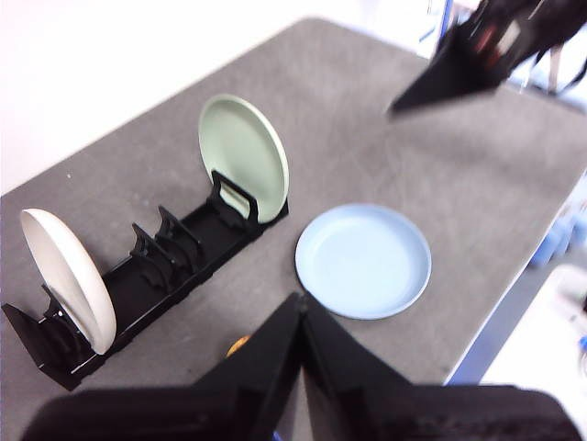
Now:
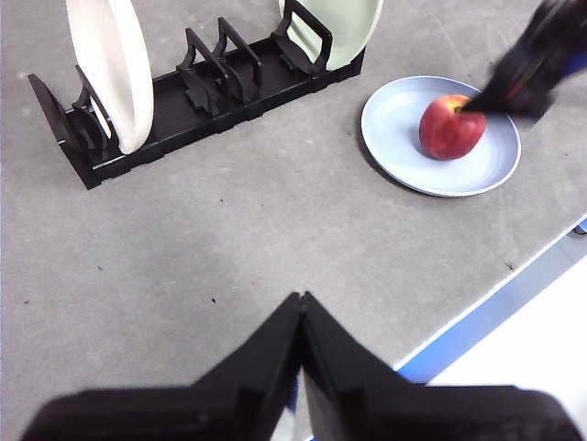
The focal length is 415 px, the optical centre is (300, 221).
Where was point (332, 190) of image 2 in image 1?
hidden
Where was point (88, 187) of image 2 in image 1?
[69, 390]
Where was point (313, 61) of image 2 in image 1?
[246, 217]
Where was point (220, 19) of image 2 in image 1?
[160, 207]
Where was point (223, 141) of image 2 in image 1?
[182, 311]
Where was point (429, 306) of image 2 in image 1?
hidden
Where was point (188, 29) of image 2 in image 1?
[134, 225]
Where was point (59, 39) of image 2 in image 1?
[21, 245]
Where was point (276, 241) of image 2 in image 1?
hidden
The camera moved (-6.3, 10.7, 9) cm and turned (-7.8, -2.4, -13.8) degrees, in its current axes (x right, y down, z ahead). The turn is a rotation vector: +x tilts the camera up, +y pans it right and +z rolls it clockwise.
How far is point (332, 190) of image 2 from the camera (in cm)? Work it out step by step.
Same point in image 1: hidden, so can't triangulate
Estimated depth ~ 49.8 cm
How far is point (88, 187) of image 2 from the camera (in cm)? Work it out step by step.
Same point in image 1: (69, 390)
Lens distortion: small
Corrected for the turn = (69, 390) rotated by (7.8, 2.4, 13.8) degrees = (74, 271)
Shift in y = 271 - 187 = 84 px
Pixels from centre = 271 - 221 = 50 px
Depth = (focal length * move down - pixels from centre * move ahead) / shift = (415 * 10.7 - 50 * 9) / 84 = (4440.5 - 450) / 84 = 3990.5 / 84 = 47.5 cm
